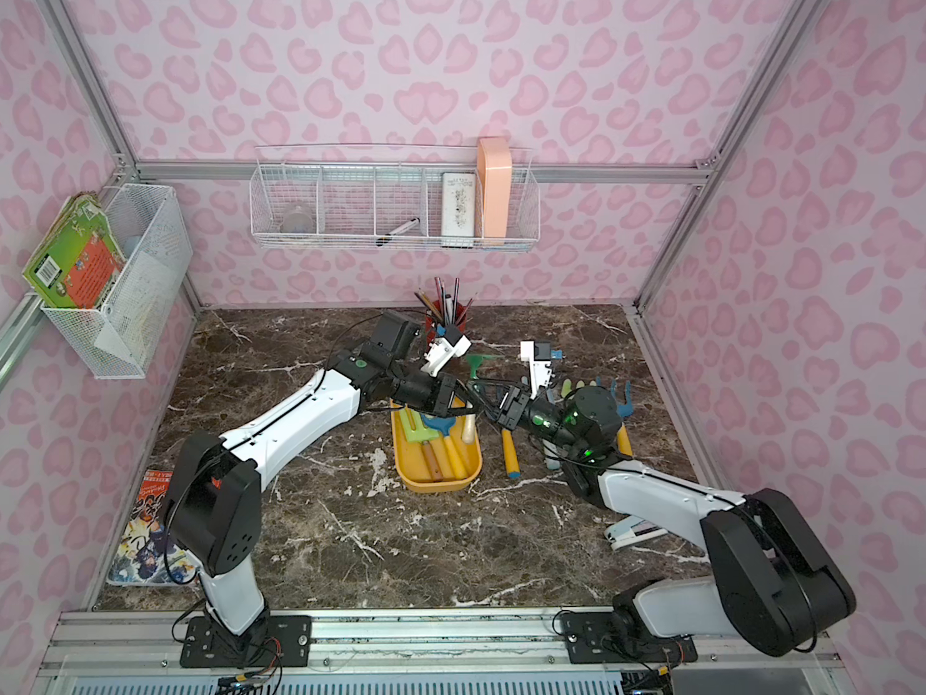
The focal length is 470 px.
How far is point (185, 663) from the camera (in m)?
0.734
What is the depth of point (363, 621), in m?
0.780
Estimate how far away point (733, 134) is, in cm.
90.0
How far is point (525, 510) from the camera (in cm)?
89.2
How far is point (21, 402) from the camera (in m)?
0.717
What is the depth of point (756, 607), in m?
0.432
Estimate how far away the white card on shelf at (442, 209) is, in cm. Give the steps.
Endpoints: (442, 245), (443, 173)
Real size ≈ 14.6 cm
Apparent size = √((443 - 442)² + (245 - 173)²) = 72 px
Depth = focal length · real size / apparent size = 470 · 14.6 / 72 = 95.3 cm
